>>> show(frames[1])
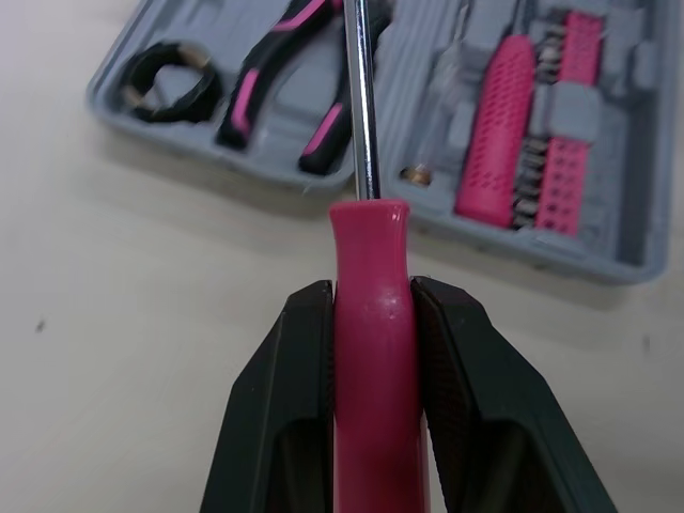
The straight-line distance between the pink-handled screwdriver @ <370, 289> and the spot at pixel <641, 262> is 131 mm.
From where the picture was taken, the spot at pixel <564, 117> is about 179 mm away.
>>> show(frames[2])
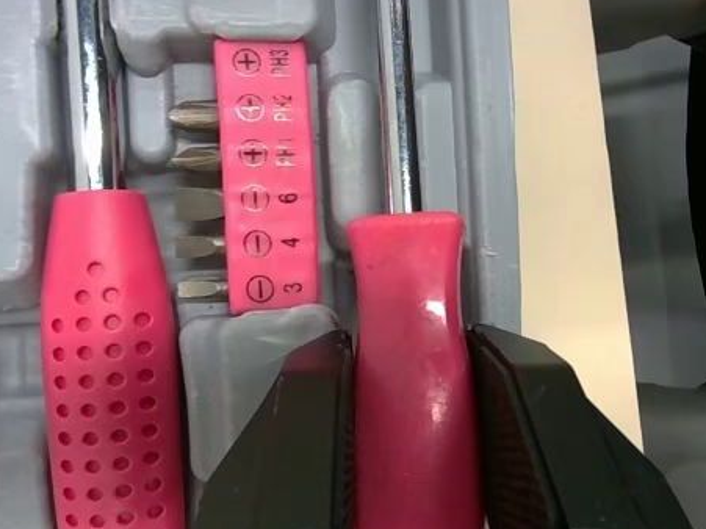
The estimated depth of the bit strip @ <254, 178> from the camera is 110 mm.
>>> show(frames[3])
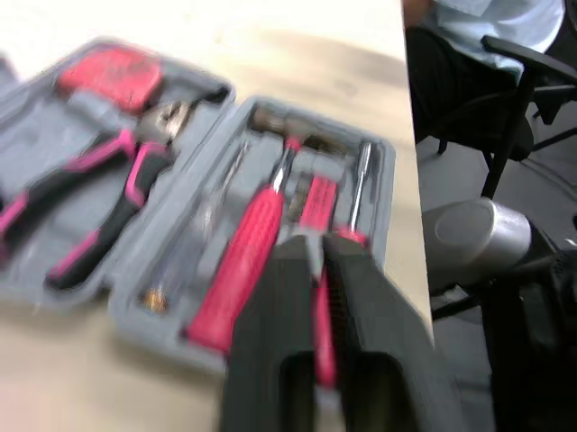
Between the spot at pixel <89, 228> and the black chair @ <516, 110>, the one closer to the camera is the spot at pixel <89, 228>.
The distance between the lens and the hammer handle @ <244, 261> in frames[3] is 179 mm.
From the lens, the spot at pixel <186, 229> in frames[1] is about 175 mm away.
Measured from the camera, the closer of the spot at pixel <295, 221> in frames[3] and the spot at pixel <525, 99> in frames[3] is the spot at pixel <295, 221> in frames[3].
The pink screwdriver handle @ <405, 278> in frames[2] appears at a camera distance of 93 mm.
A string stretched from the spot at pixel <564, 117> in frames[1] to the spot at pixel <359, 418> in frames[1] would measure 162 mm.
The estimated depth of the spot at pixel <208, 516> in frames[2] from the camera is 60 mm.
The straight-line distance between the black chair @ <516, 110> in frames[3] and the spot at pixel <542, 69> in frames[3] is 94 mm.
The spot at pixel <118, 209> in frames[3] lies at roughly 186 mm from the camera.
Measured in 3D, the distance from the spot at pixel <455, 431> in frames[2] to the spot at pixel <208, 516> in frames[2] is 38 mm.
